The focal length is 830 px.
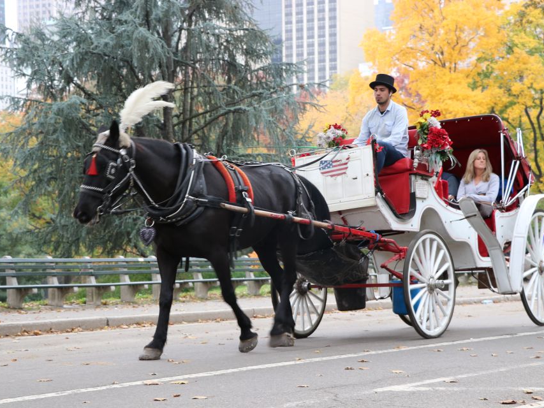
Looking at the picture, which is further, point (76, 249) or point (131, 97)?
point (76, 249)

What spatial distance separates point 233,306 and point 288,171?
1.88 m

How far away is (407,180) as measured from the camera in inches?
383

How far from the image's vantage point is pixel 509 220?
11.1 meters

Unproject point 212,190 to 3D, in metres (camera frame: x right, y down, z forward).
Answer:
(-0.58, -0.13, 8.12)

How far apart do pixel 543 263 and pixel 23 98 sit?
14.3 meters

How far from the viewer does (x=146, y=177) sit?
7.83 metres

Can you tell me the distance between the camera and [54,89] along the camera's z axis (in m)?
21.4

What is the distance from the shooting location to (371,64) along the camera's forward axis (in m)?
32.1

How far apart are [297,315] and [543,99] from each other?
83.6 feet

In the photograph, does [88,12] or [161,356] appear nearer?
[161,356]

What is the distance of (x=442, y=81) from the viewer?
28.6m

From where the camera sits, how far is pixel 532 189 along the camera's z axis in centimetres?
3395

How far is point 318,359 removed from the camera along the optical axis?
25.5ft

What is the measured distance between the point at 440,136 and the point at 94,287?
8.83 metres

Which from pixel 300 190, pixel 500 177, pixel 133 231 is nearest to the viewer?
pixel 300 190

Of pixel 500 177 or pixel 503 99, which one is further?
pixel 503 99

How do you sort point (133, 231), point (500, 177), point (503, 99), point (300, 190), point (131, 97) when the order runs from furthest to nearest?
1. point (503, 99)
2. point (133, 231)
3. point (500, 177)
4. point (300, 190)
5. point (131, 97)

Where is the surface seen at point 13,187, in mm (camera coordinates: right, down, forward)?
(-6792, -443, 21925)

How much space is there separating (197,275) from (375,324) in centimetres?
698

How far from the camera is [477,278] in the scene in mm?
11190

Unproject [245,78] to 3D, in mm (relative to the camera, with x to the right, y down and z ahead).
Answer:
(-728, -3489, 23238)

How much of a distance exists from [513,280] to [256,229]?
373cm
